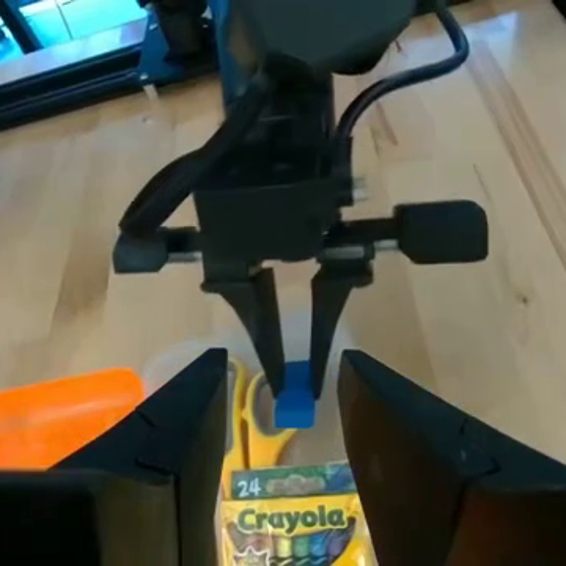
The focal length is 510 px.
The straight-line distance between the gripper tips and the crayon box @ x=290, y=527 is 16.4 centimeters.
